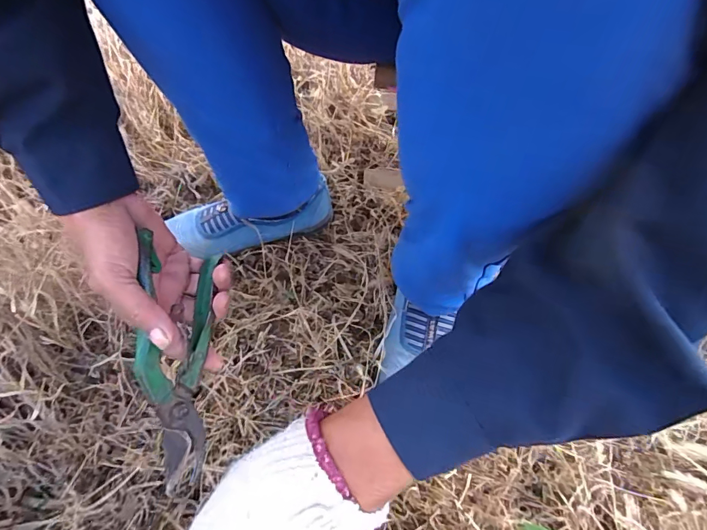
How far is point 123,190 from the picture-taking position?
337 millimetres

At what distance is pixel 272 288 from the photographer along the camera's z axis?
1.669ft

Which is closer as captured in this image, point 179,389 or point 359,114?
point 179,389

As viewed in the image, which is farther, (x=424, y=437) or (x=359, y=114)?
(x=359, y=114)

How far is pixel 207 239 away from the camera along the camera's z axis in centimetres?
51.9

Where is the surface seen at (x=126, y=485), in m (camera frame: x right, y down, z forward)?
(-0.189, 0.184, 0.363)

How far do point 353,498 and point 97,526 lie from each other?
0.798 feet

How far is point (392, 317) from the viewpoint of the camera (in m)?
0.463

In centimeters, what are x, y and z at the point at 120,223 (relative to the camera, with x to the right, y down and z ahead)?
(-16.9, -3.0, 31.6)

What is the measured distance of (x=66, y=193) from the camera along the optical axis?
0.997ft

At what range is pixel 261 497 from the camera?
0.785 feet

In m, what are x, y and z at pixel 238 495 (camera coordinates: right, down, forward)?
(-0.065, 0.131, 0.248)

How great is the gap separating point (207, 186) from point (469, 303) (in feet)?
1.596

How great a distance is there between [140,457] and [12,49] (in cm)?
31.0

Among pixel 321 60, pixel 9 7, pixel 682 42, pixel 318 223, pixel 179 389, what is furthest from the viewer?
pixel 321 60

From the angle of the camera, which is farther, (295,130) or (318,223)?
(318,223)

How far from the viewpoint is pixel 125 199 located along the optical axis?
33.4 cm

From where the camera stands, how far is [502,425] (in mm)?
222

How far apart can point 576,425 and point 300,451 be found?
0.475 ft

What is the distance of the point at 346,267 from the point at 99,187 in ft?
0.925

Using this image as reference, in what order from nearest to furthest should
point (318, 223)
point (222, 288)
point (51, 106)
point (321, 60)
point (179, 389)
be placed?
point (51, 106) → point (179, 389) → point (222, 288) → point (318, 223) → point (321, 60)

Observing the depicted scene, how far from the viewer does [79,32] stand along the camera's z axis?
1.006 ft
